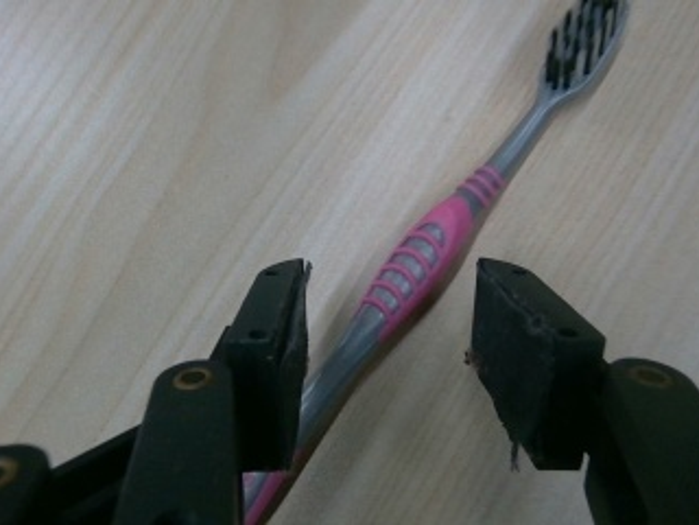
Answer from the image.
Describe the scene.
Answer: A pink and grey toothbrush with dark bristles lies diagonally on a light wood-grain surface. Two black gripper jaws are open in the foreground, one on either side of its handle.
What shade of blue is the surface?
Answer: It isn't blue; it's pale wood-grain.
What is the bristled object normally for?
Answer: It is normally used for brushing teeth.
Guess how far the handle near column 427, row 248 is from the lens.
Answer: 11.4 cm
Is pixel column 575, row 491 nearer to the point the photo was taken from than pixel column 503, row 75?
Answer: Yes
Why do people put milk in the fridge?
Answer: Keeping milk cold slows the growth of bacteria, so it stays fresh longer.
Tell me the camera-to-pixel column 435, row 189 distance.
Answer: 12.7 cm
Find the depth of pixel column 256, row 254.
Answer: 13.1 cm
